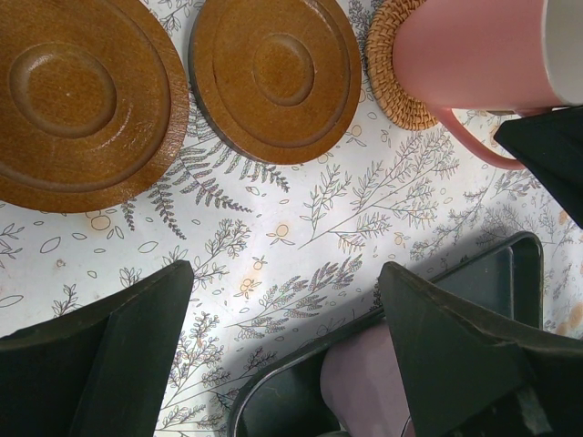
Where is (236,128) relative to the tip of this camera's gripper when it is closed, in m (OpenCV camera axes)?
(-0.028, -0.071, 0.047)

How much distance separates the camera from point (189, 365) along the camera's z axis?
8.55 inches

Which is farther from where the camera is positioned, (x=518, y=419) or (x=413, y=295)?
(x=413, y=295)

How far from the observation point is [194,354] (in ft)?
0.715

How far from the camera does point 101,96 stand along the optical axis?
0.543 feet

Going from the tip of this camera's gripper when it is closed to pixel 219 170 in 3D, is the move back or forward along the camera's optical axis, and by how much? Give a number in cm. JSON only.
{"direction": "forward", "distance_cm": 5.7}

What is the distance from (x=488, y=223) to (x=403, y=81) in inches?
7.13

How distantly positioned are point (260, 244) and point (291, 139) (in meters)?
0.068

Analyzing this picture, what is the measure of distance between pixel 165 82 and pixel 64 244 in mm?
95

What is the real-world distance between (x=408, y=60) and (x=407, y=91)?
1.00 inches

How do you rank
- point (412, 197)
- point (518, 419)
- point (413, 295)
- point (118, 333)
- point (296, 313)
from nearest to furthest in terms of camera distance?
point (518, 419) < point (118, 333) < point (413, 295) < point (296, 313) < point (412, 197)

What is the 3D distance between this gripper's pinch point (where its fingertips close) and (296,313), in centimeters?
11.0

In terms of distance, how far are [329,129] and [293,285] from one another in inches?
4.20

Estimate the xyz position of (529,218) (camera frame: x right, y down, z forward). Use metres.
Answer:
(0.255, -0.005, 0.378)

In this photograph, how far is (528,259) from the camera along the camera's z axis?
0.363 metres

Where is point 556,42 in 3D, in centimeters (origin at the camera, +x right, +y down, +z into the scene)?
(11.6, -8.0, 15.5)

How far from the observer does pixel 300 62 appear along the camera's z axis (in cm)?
21.3

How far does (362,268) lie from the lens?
0.894 feet

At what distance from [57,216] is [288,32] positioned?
0.521 feet

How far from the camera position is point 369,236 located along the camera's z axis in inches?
10.66

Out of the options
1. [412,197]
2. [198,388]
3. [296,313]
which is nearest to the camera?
[198,388]

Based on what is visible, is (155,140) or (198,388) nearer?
(155,140)

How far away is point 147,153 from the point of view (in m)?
0.176

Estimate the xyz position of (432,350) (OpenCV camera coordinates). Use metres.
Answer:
(0.038, 0.035, 0.097)

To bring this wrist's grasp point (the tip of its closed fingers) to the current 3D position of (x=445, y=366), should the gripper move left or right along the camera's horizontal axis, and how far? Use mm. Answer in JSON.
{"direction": "right", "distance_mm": 42}

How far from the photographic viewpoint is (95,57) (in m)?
0.161

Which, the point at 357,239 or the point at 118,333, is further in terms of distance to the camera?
the point at 357,239
